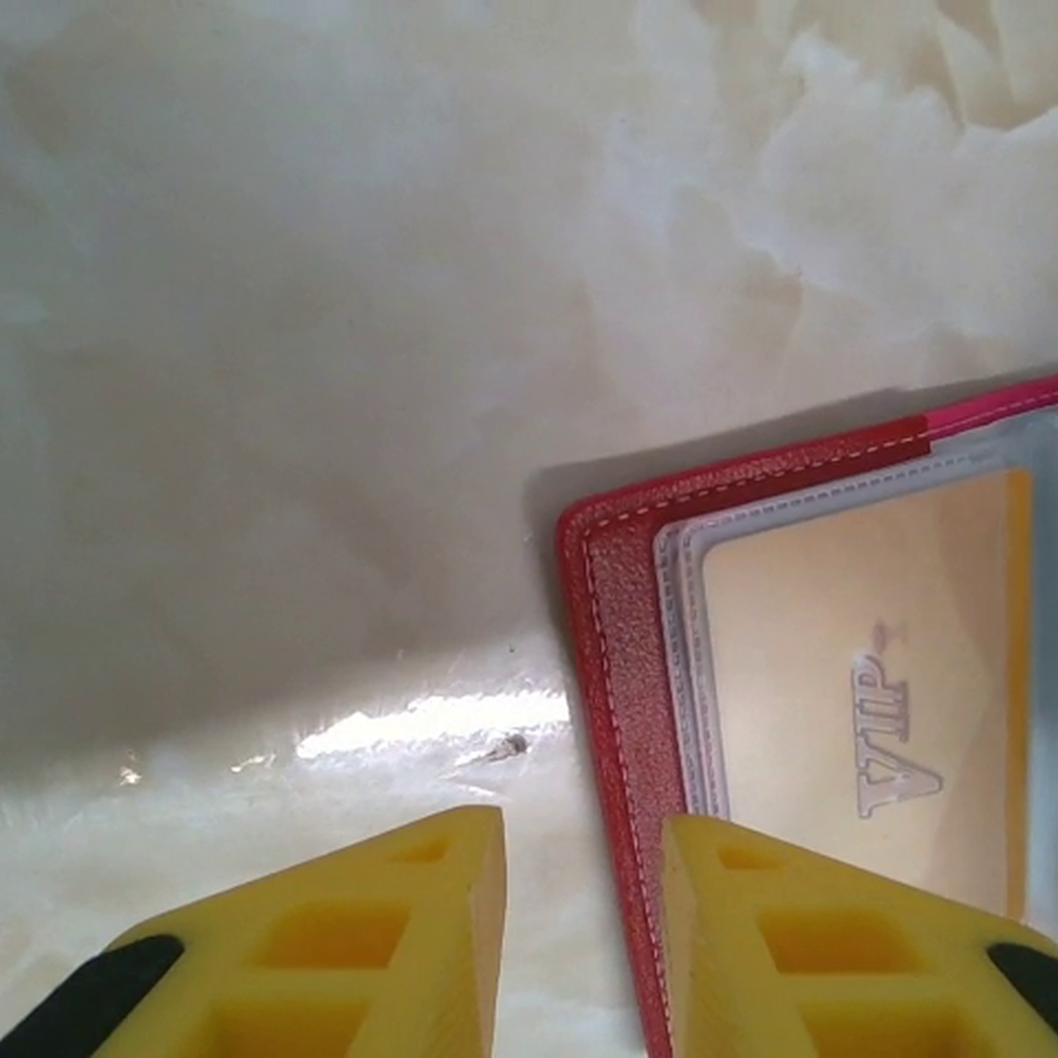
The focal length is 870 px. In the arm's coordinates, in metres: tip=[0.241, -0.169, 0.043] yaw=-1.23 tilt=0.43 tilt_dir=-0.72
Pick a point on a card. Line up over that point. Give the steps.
Card: at (869, 627)
Where the gripper would land: (503, 728)
Offset right in the image ~ 0.059 m
Offset up in the image ~ 0.010 m
Image right, in the arm's axes = (cos(yaw), sin(yaw)) = (cos(-1.23), sin(-1.23)) = (0.334, -0.942)
Image up, in the arm's axes = (-sin(yaw), cos(yaw)) = (0.942, 0.334)
Move = offset right * image right + offset up * image up = 0.059 * (0.334, -0.942) + 0.010 * (0.942, 0.334) = (0.029, -0.052) m
New position = tip + move = (0.241, -0.169) + (0.029, -0.052) = (0.270, -0.221) m
Length of the move = sqrt(0.029**2 + (-0.052)**2) = 0.060 m
Lined up already (within 0.02 m)? 0.060 >= 0.02, so no
